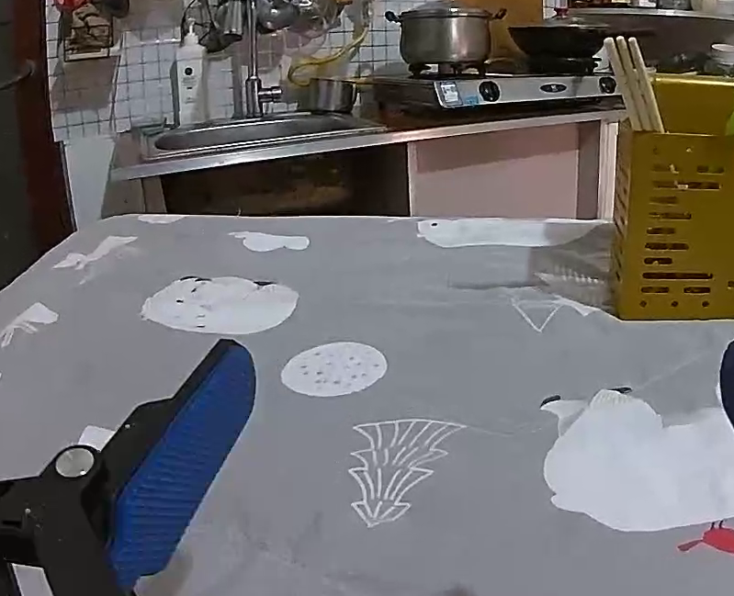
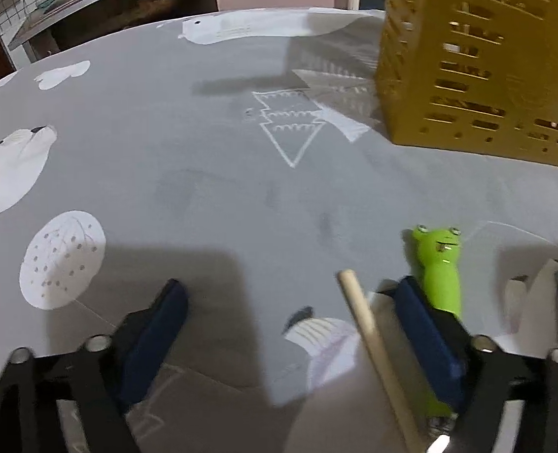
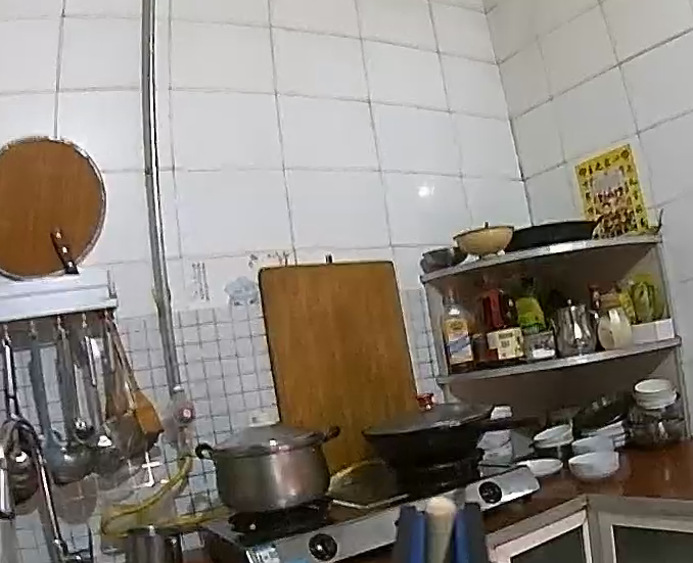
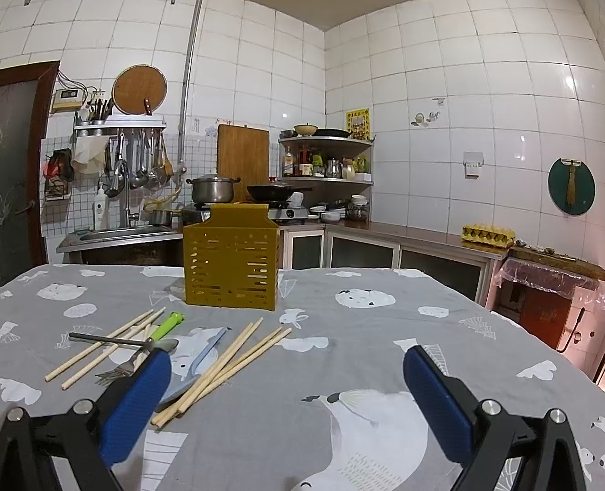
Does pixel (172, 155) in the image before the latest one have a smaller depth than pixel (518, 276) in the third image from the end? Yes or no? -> no
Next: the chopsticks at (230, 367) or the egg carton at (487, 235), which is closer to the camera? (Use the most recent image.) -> the chopsticks
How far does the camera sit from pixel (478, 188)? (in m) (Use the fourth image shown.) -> 1.546 m
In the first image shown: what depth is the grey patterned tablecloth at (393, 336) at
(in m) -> 0.367 m
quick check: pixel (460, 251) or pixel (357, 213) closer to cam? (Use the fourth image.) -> pixel (460, 251)
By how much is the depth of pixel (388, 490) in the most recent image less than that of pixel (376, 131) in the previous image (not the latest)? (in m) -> 1.884 m
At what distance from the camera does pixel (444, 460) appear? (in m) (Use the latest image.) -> 0.147 m
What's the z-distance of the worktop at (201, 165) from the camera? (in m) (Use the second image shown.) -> 0.153 m
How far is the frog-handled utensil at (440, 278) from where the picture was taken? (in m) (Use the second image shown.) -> 0.108 m
